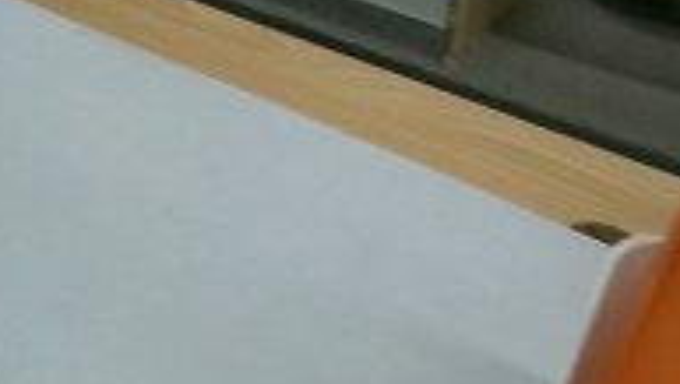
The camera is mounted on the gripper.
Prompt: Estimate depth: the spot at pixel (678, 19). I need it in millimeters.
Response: Its depth is about 1740 mm.

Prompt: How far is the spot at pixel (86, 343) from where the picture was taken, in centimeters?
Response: About 32.1 cm.

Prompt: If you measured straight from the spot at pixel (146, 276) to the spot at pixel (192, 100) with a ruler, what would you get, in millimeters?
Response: Around 142 mm.

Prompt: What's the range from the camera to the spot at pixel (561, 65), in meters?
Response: Looks like 1.594 m.

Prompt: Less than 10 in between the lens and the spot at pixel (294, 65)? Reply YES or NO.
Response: NO

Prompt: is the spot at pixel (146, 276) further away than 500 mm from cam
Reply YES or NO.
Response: NO

